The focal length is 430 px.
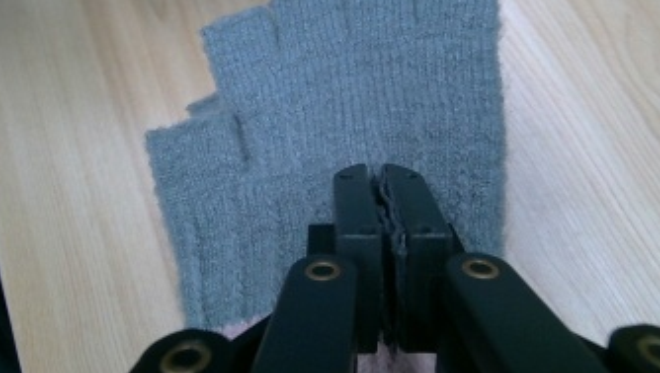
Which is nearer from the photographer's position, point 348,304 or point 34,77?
point 348,304

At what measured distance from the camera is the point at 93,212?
0.224 meters

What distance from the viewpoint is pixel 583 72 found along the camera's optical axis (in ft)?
0.708

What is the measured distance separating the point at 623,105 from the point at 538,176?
0.058 meters

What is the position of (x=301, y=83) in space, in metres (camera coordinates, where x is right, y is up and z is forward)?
(-0.008, 0.028, 0.116)

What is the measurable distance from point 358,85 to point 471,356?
0.077 meters

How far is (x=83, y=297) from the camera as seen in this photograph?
21.7 centimetres

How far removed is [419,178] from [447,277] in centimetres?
3.0

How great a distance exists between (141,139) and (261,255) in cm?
15.0

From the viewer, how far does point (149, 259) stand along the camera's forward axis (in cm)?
21.7

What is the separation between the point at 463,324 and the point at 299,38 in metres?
0.087

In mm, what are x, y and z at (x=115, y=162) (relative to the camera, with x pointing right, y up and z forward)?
(-113, 13, 228)

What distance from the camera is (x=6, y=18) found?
250 millimetres

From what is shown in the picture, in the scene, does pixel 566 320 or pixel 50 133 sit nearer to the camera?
pixel 566 320

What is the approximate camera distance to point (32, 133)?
23.6 cm

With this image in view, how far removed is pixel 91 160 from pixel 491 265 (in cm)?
22.2

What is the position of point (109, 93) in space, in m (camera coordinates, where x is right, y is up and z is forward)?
(-0.121, 0.051, 0.236)

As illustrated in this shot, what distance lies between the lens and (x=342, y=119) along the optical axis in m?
0.116

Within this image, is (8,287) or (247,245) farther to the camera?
(8,287)

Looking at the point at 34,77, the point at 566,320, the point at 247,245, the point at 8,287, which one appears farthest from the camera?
the point at 34,77

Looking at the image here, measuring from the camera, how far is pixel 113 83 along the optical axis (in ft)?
0.777

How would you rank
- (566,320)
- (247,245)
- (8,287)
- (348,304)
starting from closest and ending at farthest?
1. (348,304)
2. (247,245)
3. (566,320)
4. (8,287)

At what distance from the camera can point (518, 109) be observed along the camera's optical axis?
215 mm
